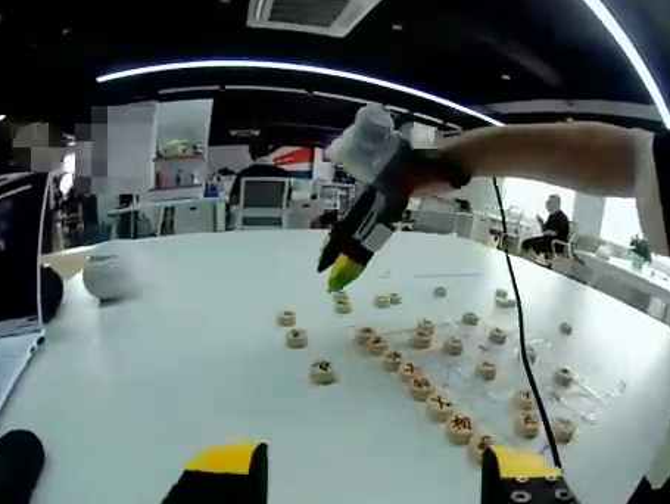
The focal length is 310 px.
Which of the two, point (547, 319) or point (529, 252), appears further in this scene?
point (529, 252)

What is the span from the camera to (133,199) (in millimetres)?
3674

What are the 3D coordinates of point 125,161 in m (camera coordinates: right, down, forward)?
(-3.141, -1.502, 3.776)

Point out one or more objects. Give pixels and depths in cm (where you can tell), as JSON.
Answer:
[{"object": "white table", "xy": [167, 383], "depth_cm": 25.6}, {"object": "black mouse", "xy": [5, 484]}, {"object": "clear chessboard", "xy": [576, 395]}]

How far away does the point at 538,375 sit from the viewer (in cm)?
29.6

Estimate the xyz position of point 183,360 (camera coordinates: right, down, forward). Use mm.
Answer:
(-171, 111, 299)

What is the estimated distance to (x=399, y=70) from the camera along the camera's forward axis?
387.7 cm

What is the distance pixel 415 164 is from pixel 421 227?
308.7 cm

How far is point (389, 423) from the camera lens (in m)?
0.228

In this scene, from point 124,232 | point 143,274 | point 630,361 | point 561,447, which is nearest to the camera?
point 561,447

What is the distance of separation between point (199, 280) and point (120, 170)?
15.126 ft

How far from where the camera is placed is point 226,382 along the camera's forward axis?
0.271 m

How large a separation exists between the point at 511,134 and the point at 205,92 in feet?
18.031

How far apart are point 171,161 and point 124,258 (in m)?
3.621

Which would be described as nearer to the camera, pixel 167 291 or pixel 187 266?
pixel 167 291

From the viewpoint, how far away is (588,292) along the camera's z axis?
0.689m

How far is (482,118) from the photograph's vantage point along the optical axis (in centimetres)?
459.3

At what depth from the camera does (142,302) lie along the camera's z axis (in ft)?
1.436
